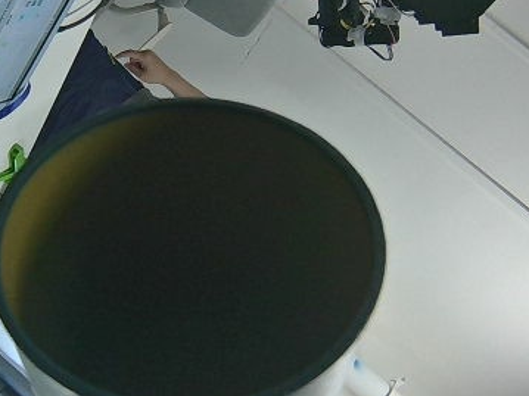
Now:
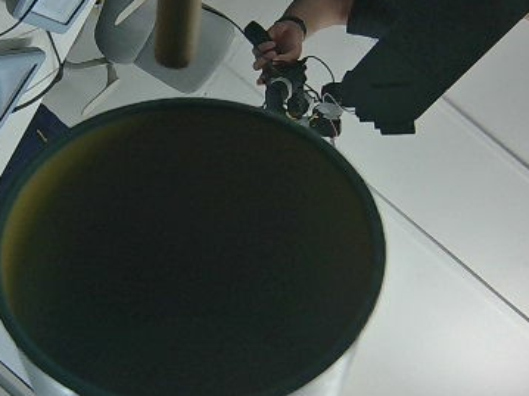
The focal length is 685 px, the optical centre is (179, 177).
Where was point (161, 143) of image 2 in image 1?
moved
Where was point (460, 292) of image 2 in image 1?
[527, 239]
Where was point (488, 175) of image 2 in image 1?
out of view
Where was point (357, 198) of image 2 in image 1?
on the gripper
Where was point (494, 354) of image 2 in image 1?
out of view
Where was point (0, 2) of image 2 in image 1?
out of view
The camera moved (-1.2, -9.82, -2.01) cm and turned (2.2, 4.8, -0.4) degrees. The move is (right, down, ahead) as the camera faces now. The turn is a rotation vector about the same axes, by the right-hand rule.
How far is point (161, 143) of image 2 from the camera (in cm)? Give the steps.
Match in image 1: it moved, so can't triangulate
Estimated depth ≈ 16.2 cm
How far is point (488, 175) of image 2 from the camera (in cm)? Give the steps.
Match in image 1: out of view, so can't triangulate
Estimated depth ≈ 232.2 cm
